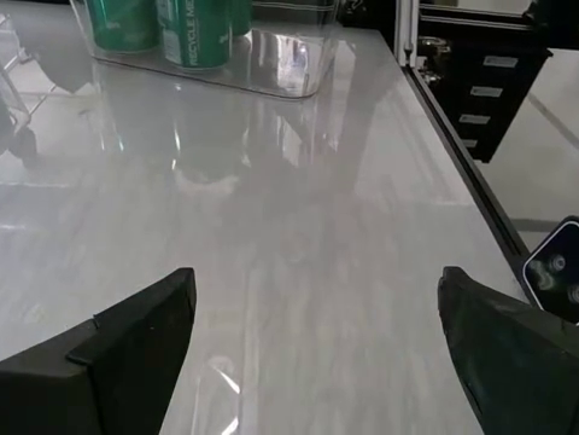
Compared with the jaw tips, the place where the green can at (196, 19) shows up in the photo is higher.
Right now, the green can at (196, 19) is 0.318m from the gripper tips.
